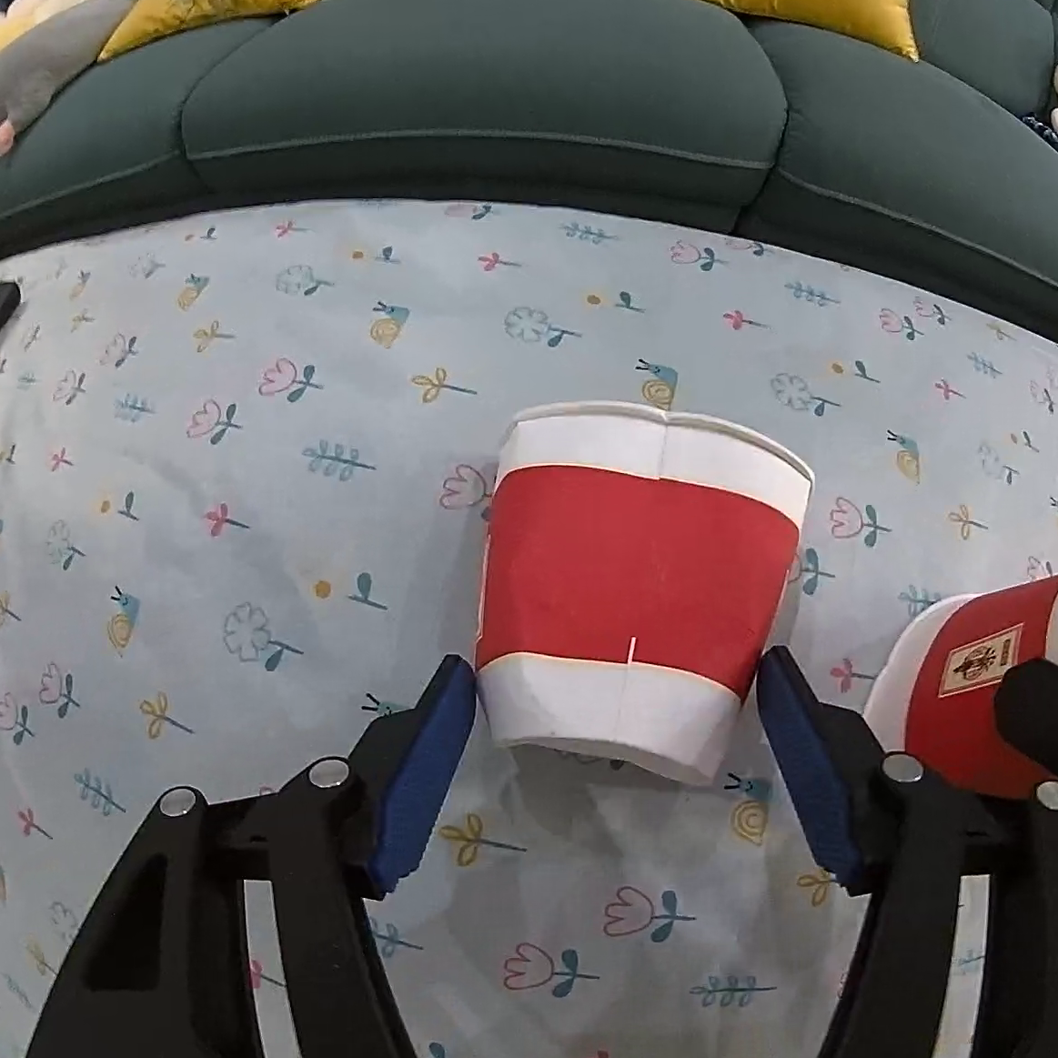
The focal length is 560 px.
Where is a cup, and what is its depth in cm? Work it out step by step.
Position in the image: (642, 532)
Edge pixels: (485, 556), (774, 615)
Apparent size = √((774 − 485)² + (615 − 556)²) = 295 px
Physical size ≈ 6.7 cm
Distance from the camera = focal length × physical size / apparent size = 560 × 6.7 / 295 = 12.7 cm
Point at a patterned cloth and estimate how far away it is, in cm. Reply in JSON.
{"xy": [197, 549], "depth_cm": 13.6}
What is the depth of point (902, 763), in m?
0.07
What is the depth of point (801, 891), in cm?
12.5
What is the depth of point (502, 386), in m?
0.18
